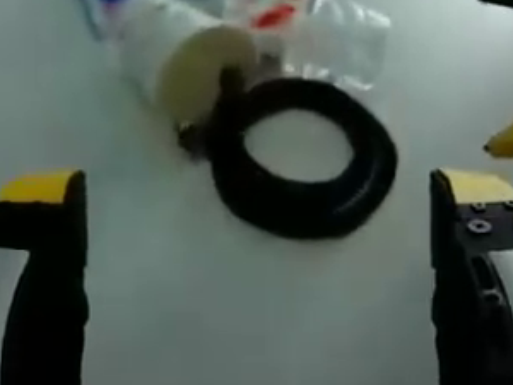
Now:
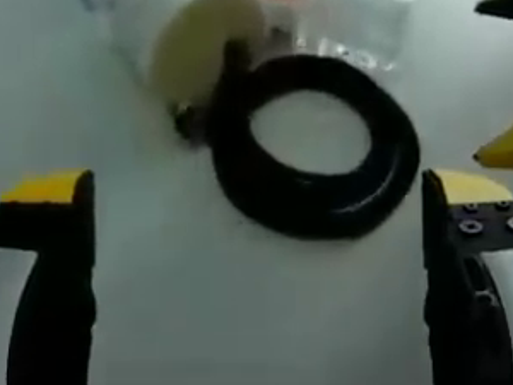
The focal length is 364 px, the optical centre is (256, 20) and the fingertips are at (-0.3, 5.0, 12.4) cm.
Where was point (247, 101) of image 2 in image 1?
[241, 120]
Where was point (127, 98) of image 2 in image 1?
[133, 119]
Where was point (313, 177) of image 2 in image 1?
[300, 184]
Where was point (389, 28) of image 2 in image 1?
[368, 52]
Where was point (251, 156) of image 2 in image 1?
[246, 167]
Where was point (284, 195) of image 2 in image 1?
[276, 202]
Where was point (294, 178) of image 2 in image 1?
[284, 186]
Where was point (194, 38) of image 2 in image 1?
[193, 67]
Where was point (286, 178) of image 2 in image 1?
[277, 186]
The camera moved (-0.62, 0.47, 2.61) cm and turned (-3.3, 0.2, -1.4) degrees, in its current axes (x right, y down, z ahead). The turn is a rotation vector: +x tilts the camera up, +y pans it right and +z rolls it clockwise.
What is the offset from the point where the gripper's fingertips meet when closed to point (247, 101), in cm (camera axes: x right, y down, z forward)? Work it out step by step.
Match in image 1: (241, 120)
Lens distortion: small
With the camera's turn undone = (241, 120) rotated by (3.3, -0.2, 1.4) degrees = (238, 97)
Parallax in x = 238 − 247 = -9 px, too small to triangulate
Depth by eye ≈ 18.8 cm
Right of the camera = (x − centre x) × depth ÷ focal length = (247 − 256) × 18.8 ÷ 364 = -0.5 cm
Down from the camera = (y − centre y) × depth ÷ focal length = (101 − 20) × 18.8 ÷ 364 = 4.2 cm
From the fingertips = (right, down, depth) − fingertips = (-0.5, 4.2, 18.8) − (-0.3, 5.0, 12.4) = (-0.2, -0.8, 6.4) cm
Would the fingertips close on that exact spot? no
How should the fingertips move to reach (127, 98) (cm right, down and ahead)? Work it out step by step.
Match in image 1: (133, 119)
Lens distortion: too large to triangulate
Depth by eye ≈ 19.4 cm
Right of the camera ≈ -7.3 cm
Down from the camera ≈ 4.4 cm
From the fingertips = (right, down, depth) − fingertips = (-7.3, 4.4, 19.4) − (-0.3, 5.0, 12.4) = (-7.0, -0.6, 7.0) cm
Would the fingertips close on that exact spot? no
